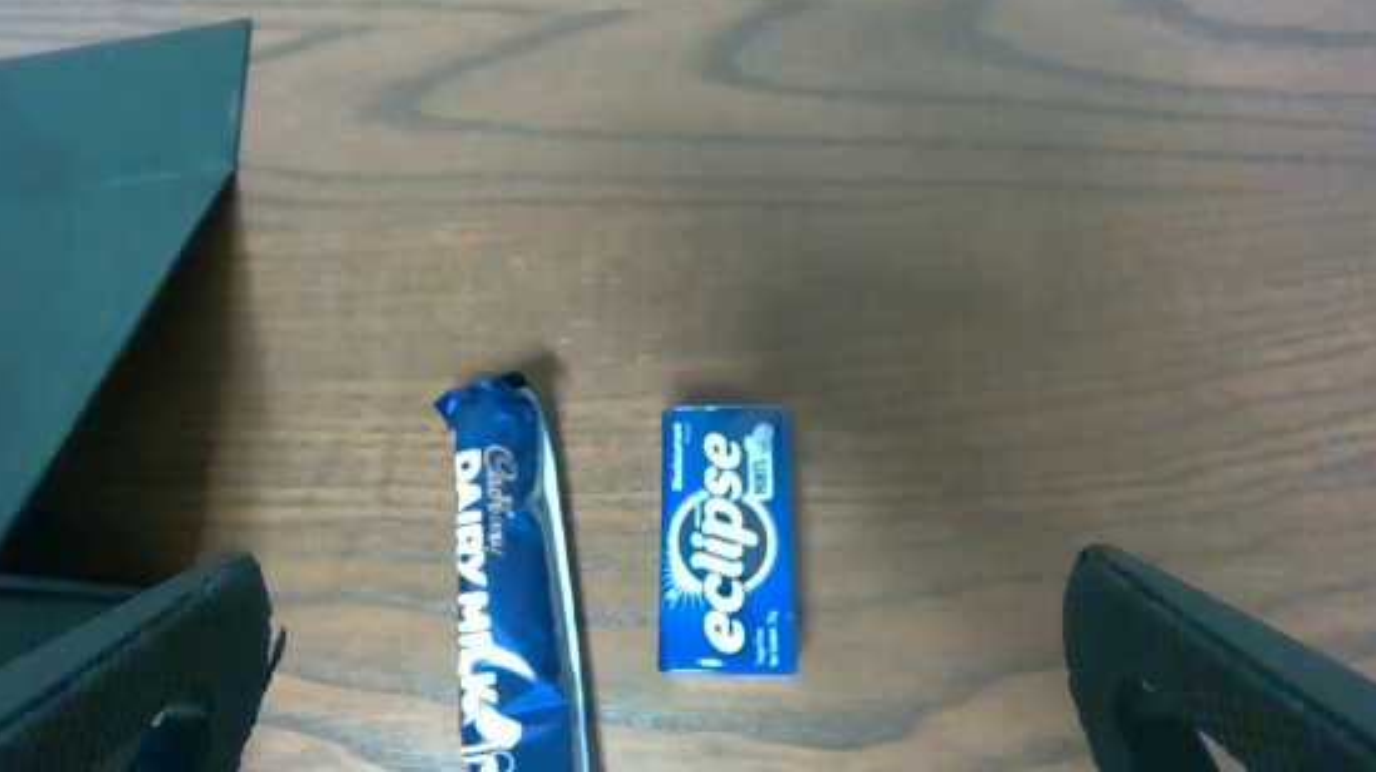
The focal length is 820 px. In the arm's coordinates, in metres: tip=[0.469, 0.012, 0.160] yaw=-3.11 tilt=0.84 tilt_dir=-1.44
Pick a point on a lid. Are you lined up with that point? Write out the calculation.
Lid: at (51, 159)
Spot straight below the gripper: (711, 645)
Gap right in the picture ≈ -0.274 m
Gap up in the picture ≈ 0.188 m
Picture right, in the arm's axes = (cos(yaw), sin(yaw)) = (cos(-3.11), sin(-3.11)) = (-1.000, -0.032)
Picture up, in the arm's axes = (-sin(yaw), cos(yaw)) = (0.032, -1.000)
Move = gap right × picture right + gap up × picture up = -0.274 × (-1.000, -0.032) + 0.188 × (0.032, -1.000) = (0.280, -0.179) m
Goal = tip + move = (0.469, 0.012) + (0.280, -0.179) = (0.749, -0.167) m
Length of the move = √(0.280² + (-0.179)²) = 0.332 m
Lined up (within 0.02 m)? 0.332 ≥ 0.02, so no
